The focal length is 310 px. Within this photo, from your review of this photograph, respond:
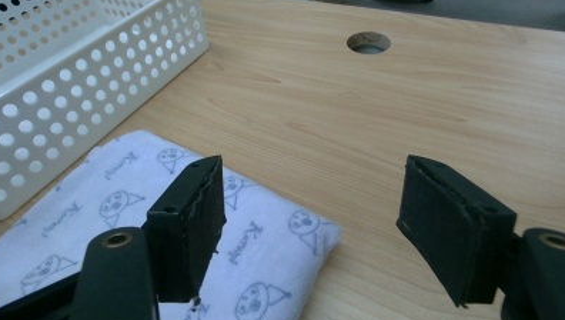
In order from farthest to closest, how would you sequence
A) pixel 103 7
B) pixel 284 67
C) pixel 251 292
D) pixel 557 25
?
pixel 557 25
pixel 103 7
pixel 284 67
pixel 251 292

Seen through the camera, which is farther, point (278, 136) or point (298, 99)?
point (298, 99)

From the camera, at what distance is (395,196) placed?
22.0cm

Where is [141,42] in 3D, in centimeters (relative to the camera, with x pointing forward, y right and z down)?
(28.9, -13.1, -11.0)

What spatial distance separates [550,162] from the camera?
8.88 inches

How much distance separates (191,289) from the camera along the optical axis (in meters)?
0.072

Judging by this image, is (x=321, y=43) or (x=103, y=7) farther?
(x=103, y=7)

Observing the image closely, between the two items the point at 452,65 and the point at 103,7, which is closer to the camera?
the point at 452,65

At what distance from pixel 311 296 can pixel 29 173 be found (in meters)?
0.235

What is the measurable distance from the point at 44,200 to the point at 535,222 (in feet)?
1.075

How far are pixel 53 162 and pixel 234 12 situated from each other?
1.000 ft

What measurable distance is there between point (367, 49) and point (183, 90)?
0.208 meters

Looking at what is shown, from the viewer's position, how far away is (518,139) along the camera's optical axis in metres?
0.243

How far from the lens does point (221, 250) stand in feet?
0.586

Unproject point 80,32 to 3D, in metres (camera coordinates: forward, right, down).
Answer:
(0.421, -0.275, -0.174)

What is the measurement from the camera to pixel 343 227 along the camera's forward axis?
0.209m

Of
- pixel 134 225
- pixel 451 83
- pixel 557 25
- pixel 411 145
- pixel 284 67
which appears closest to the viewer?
pixel 134 225

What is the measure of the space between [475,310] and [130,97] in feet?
1.047

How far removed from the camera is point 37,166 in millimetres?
247

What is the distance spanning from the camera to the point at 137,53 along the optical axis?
288 mm

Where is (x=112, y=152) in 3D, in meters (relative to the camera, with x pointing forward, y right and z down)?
(0.236, -0.130, -0.006)

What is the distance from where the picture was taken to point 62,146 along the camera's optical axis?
25.8 centimetres

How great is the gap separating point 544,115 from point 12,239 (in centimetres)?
40.7
